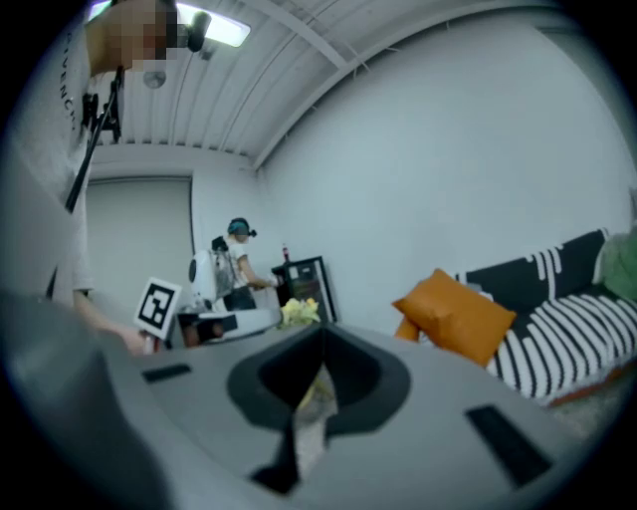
> So is the surface at (x=250, y=135) further from the camera than 3 m, would you say? Return a boolean.
false
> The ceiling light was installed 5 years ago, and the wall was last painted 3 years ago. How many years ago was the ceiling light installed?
5 years ago
> Need depth of the cabinet located at (x=308, y=283) from the camera. (in m) Tell me briefly.
Roughly 1.40 m.
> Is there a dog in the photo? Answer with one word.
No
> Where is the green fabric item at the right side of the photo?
It is on the sofa, next to the striped black and white fabric.
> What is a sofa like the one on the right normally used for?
It is normally used for sitting or lounging on.
